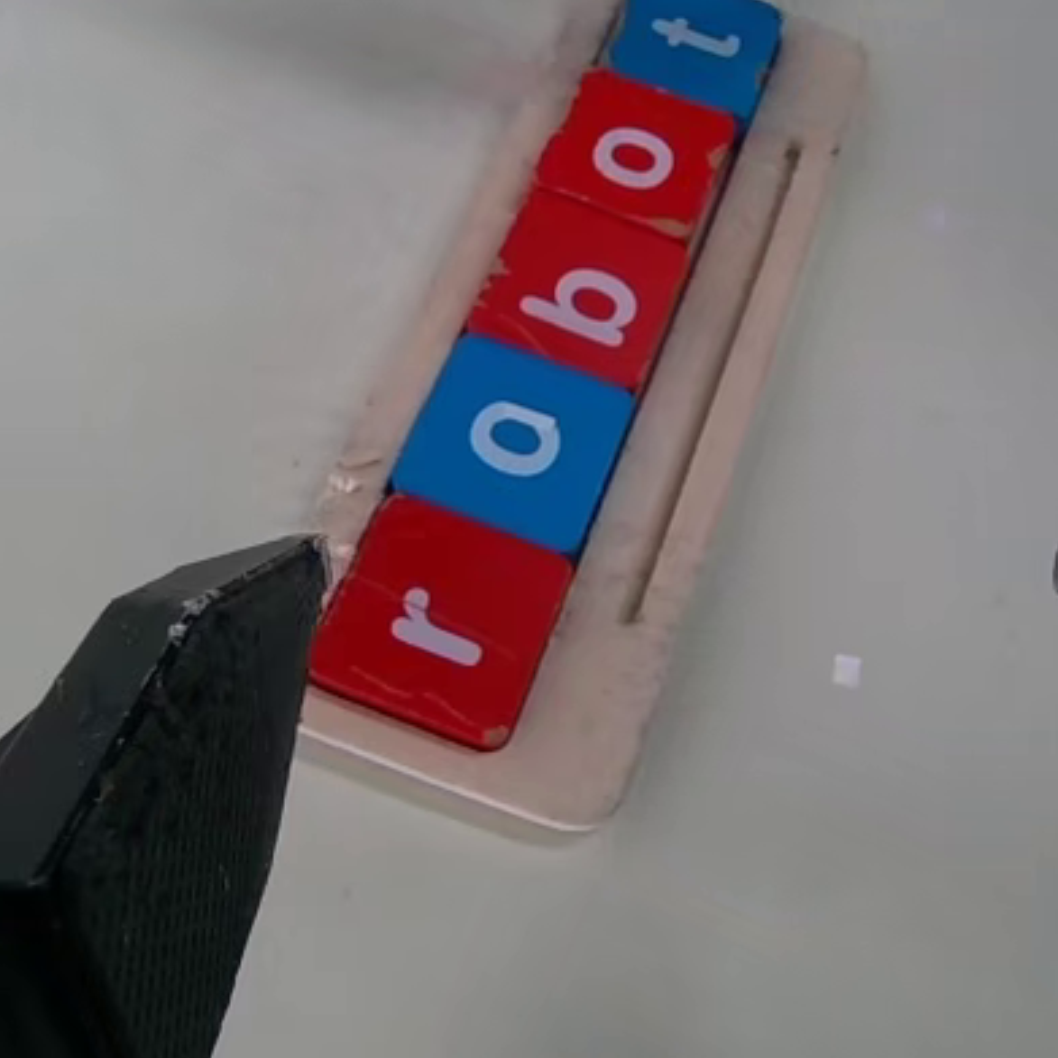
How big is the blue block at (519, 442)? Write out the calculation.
Real size ≈ 3.1 cm
Opposite edges: (426, 406), (607, 477)
Size in pixels = sqrt((607 - 426)^2 + (477 - 406)^2) = 194 px
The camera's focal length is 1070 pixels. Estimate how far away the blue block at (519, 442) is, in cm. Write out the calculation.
Depth = focal length * real size / size in pixels = 1070 * 3.1 / 194 = 17.1 cm
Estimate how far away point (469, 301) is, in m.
0.185
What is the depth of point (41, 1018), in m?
0.059
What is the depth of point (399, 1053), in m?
0.141
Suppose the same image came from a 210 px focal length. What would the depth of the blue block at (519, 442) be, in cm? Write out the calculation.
Depth = focal length * real size / size in pixels = 210 * 3.1 / 194 = 3.4 cm
